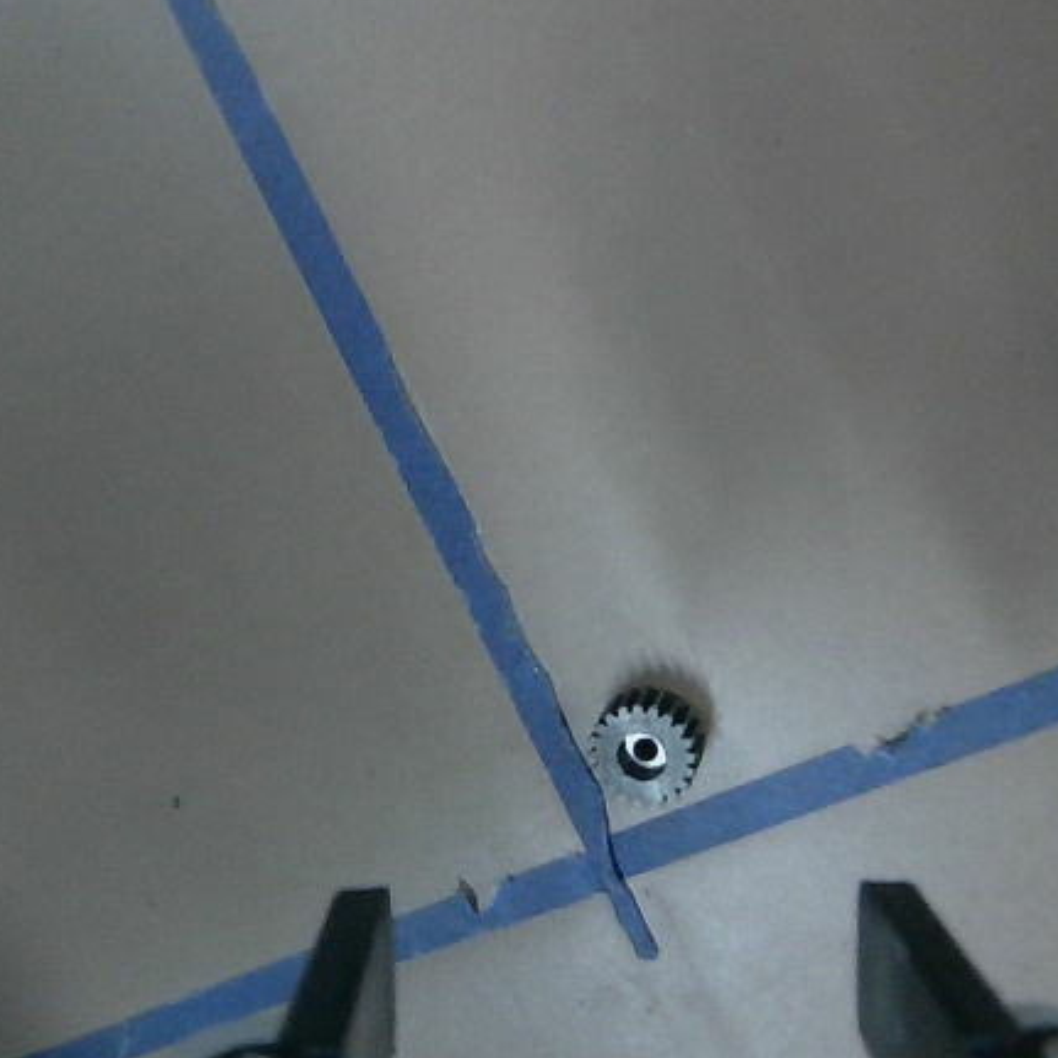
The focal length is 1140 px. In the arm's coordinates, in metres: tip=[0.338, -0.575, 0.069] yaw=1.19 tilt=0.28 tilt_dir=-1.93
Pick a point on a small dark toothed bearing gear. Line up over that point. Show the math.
Small dark toothed bearing gear: pixel (644, 749)
Where the gripper would land: (698, 771)
Offset right in the image ≈ -0.011 m
Offset up in the image ≈ 0.004 m
Image right, in the arm's axes = (cos(yaw), sin(yaw)) = (cos(1.19), sin(1.19)) = (0.372, 0.928)
Image up, in the arm's axes = (-sin(yaw), cos(yaw)) = (-0.928, 0.372)
Move = offset right * image right + offset up * image up = -0.011 * (0.372, 0.928) + 0.004 * (-0.928, 0.372) = (-0.008, -0.009) m
Target = tip + move = (0.338, -0.575) + (-0.008, -0.009) = (0.330, -0.584) m
Distance to move = sqrt((-0.008)^2 + (-0.009)^2) = 0.012 m
Lined up before moving (within 0.02 m)? 0.012 < 0.02, so yes
